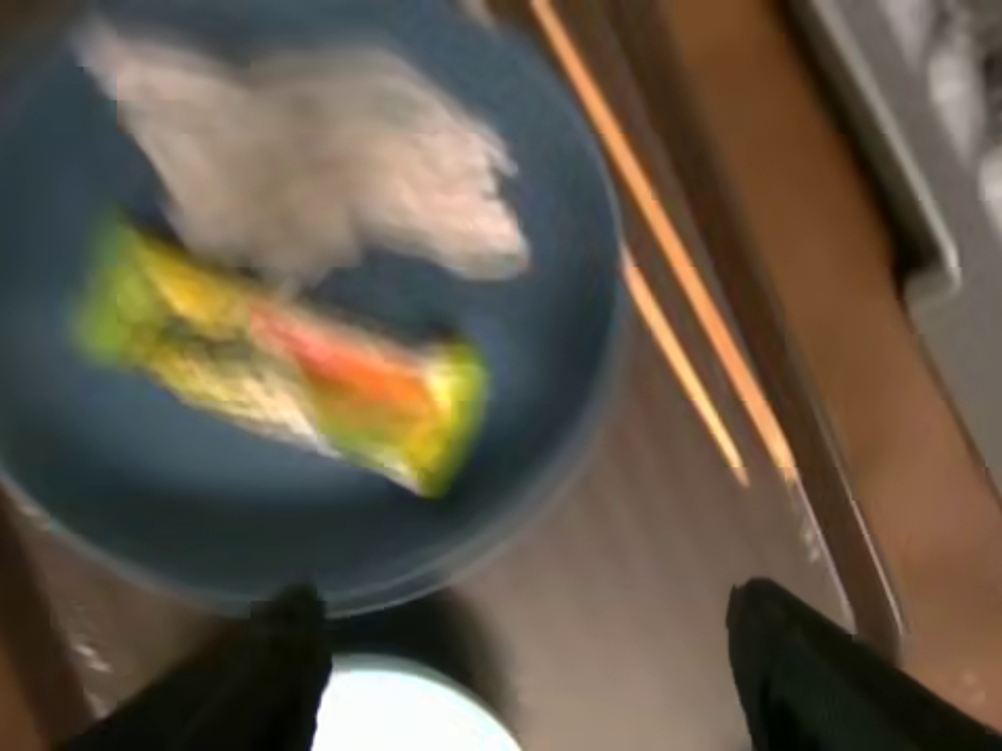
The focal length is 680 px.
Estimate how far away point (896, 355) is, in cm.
29.0
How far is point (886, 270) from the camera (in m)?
0.292
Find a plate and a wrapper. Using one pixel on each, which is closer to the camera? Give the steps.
Plate: at (30, 437), depth ≈ 19.5 cm
Wrapper: at (278, 359), depth ≈ 23.0 cm
Comparison: 19.5 < 23.0
Closer to the camera: plate
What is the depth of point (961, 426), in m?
0.294
